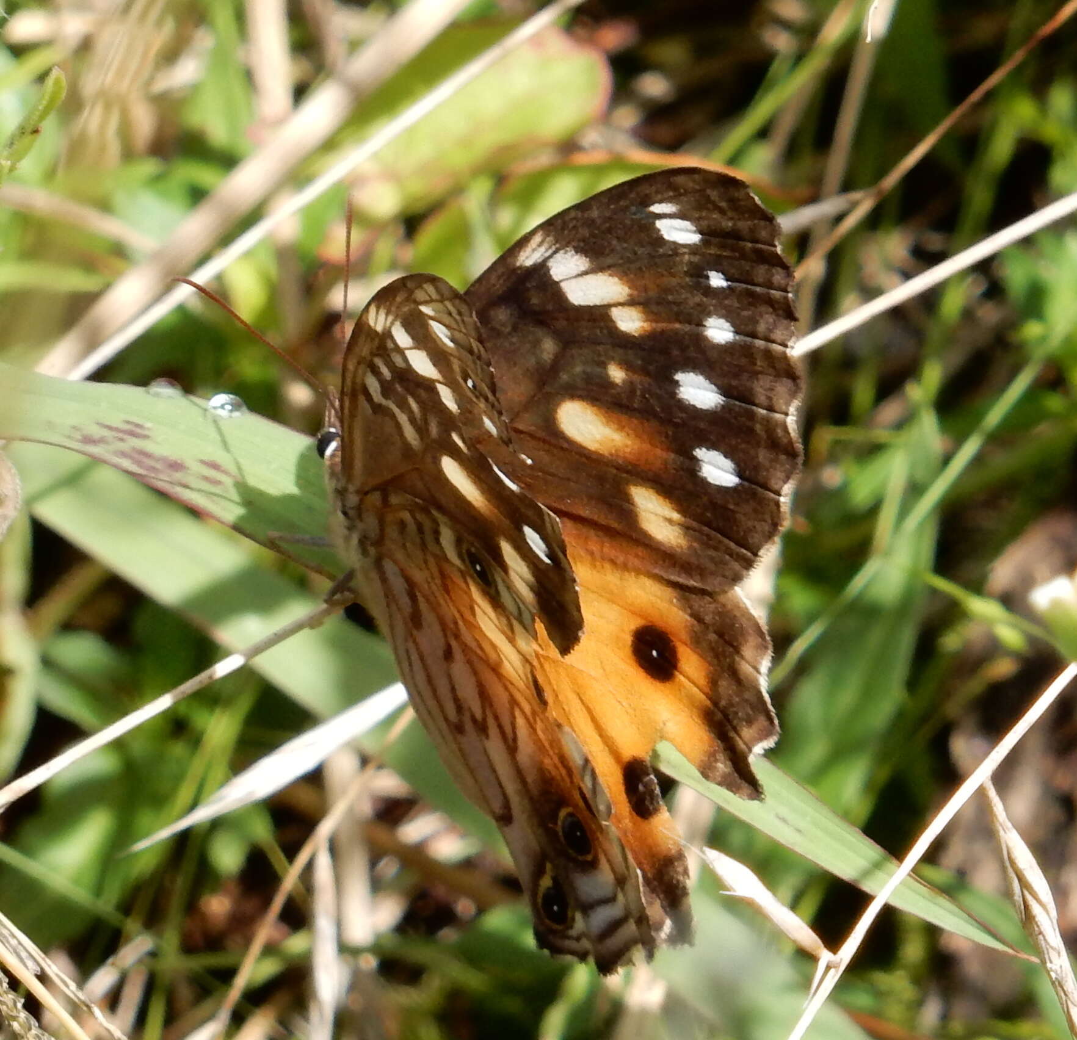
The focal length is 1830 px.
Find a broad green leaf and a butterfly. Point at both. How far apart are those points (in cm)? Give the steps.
Broad green leaf: pixel (830, 844), depth ≈ 8.9 cm
Butterfly: pixel (582, 528), depth ≈ 9.3 cm
Offset across the image ≈ 2.0 cm
Depth offset = 9.3 − 8.9 = 0.4 cm
Straight-line distance = √(offset across the image² + depth offset²) = √(2.0² + 0.4²) = 2.0 cm
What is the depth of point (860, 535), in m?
0.12
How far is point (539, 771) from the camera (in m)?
0.09
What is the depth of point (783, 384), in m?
0.09
